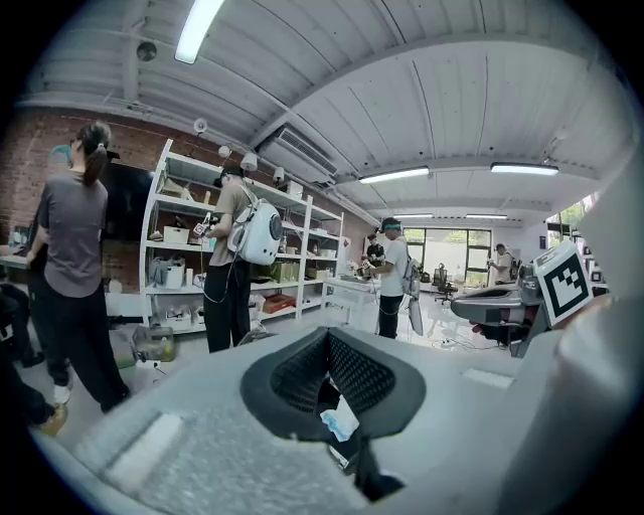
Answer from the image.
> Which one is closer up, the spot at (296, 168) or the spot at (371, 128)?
The spot at (371, 128)
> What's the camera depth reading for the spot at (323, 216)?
About 2.98 m
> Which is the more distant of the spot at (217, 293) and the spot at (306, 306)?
The spot at (306, 306)
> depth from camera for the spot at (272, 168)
About 2.36 m
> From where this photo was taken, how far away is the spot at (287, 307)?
About 2.25 m
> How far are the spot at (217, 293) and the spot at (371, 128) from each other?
About 2.51 m
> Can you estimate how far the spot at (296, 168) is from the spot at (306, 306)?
About 2.41 m
